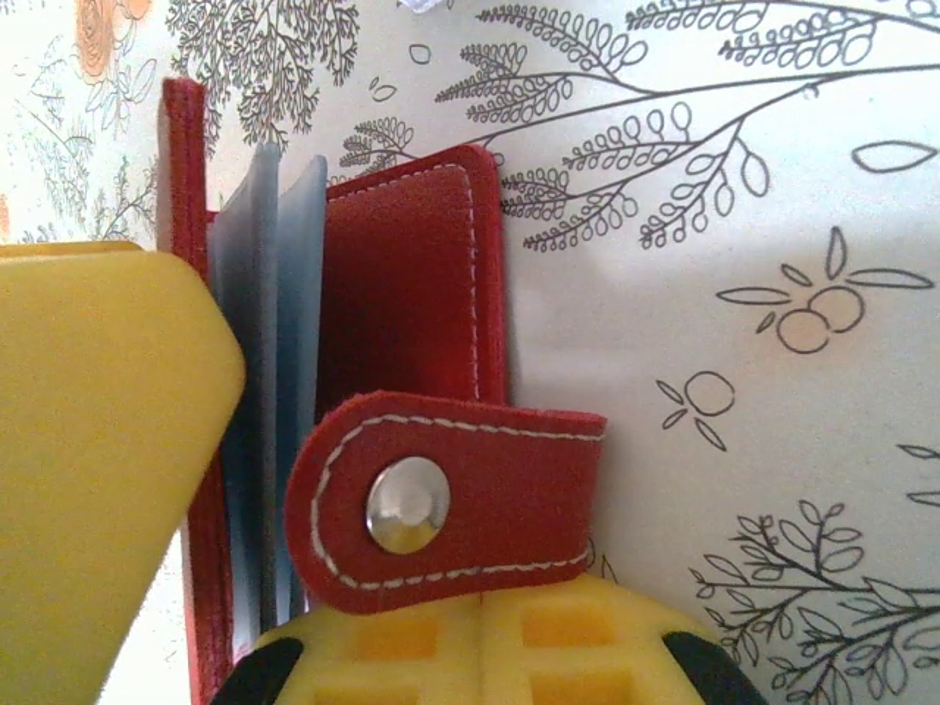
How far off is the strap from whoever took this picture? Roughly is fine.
58 millimeters
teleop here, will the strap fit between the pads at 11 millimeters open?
No
